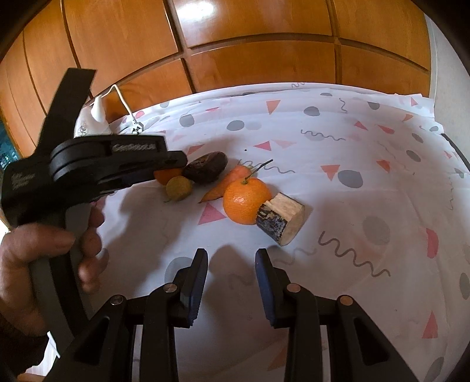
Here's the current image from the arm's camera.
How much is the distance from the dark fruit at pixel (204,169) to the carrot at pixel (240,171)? about 3.5 cm
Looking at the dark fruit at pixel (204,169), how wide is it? about 4.5 cm
